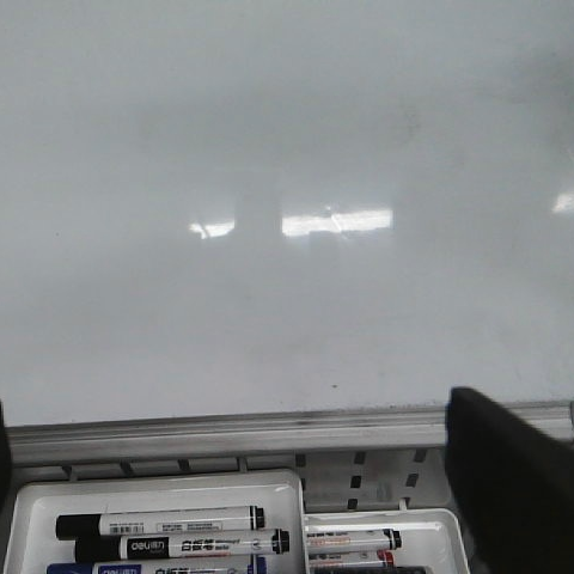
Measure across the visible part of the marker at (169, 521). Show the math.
True span: about 14.4 cm
Opposite edges: (56, 527), (263, 517)
Apparent span = sqrt((263 - 56)^2 + (527 - 517)^2) = 207 px
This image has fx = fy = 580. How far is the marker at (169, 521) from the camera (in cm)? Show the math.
Depth = focal length * true span / apparent span = 580 * 14.4 / 207 = 40.3 cm
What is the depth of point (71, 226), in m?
0.27
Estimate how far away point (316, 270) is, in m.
0.27
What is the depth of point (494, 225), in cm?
26.0
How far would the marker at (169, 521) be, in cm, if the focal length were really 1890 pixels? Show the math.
Depth = focal length * true span / apparent span = 1890 * 14.4 / 207 = 131.5 cm
